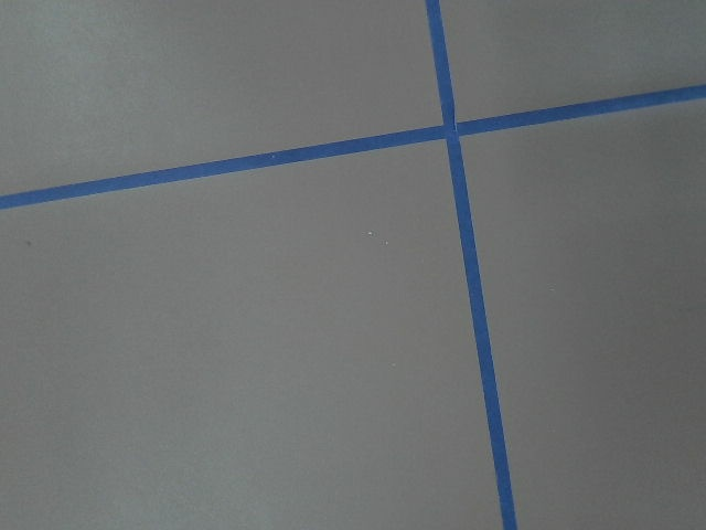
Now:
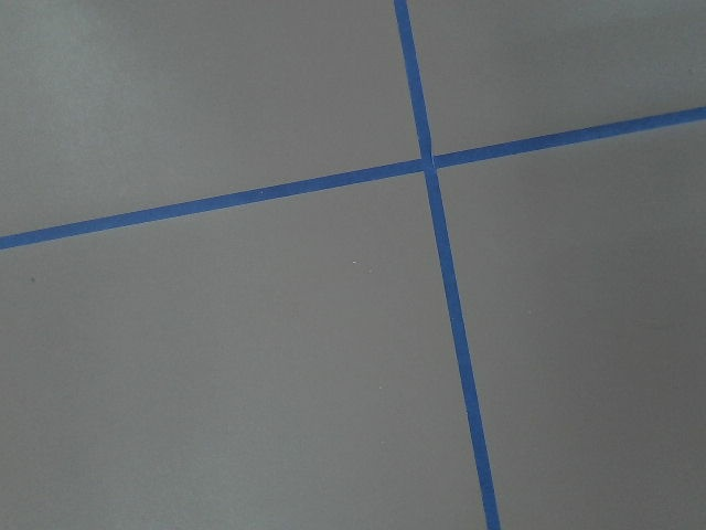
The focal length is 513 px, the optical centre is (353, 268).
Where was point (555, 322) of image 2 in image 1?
[578, 301]
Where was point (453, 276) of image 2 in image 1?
[474, 250]
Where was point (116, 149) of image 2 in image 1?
[119, 107]
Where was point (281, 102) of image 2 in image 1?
[296, 61]
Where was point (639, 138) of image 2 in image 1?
[672, 110]
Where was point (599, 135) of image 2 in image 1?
[631, 105]
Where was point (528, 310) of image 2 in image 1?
[551, 288]
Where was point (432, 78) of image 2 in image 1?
[458, 40]
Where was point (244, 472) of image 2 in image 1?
[248, 449]
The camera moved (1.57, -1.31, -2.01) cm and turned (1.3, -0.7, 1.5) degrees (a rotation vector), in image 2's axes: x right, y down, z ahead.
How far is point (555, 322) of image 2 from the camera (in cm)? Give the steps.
Same point in image 1: (578, 301)
Lens distortion: small
With the camera's turn undone = (578, 301) rotated by (-1.3, 0.7, -1.5) degrees = (587, 307)
Disparity in x = 587 − 555 = 32 px
Pixels from centre = 587 − 353 = 234 px
Depth = (focal length × move right − pixels from centre × move ahead) ÷ disparity = (513 × 1.57 − 234 × (-2.01)) ÷ 32 = (805.41 − (-470.34)) ÷ 32 = 1275.75 ÷ 32 = 39.9 cm
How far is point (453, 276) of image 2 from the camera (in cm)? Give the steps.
Same point in image 1: (474, 250)
Lens distortion: small
With the camera's turn undone = (474, 250) rotated by (-1.3, 0.7, -1.5) degrees = (480, 258)
Disparity in x = 480 − 453 = 27 px
Pixels from centre = 480 − 353 = 127 px
Depth = (focal length × move right − pixels from centre × move ahead) ÷ disparity = (513 × 1.57 − 127 × (-2.01)) ÷ 27 = (805.41 − (-255.27)) ÷ 27 = 1060.68 ÷ 27 = 39.3 cm
